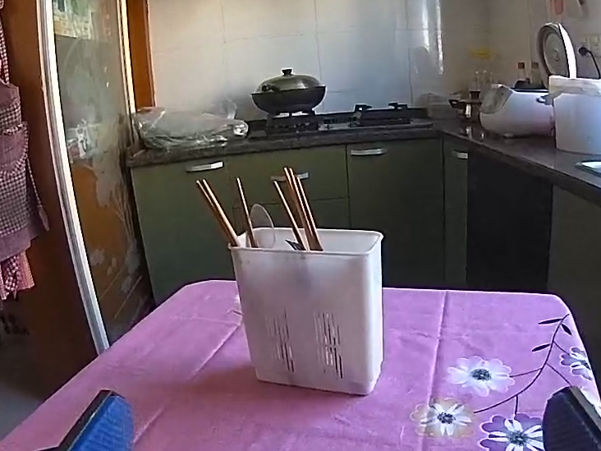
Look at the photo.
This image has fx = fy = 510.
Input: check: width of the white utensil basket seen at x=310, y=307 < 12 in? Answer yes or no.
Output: Yes.
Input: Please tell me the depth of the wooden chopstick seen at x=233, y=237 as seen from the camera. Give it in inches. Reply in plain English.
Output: Its depth is about 19.7 in.
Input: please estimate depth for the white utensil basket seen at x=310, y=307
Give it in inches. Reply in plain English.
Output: It's 19.0 in away.
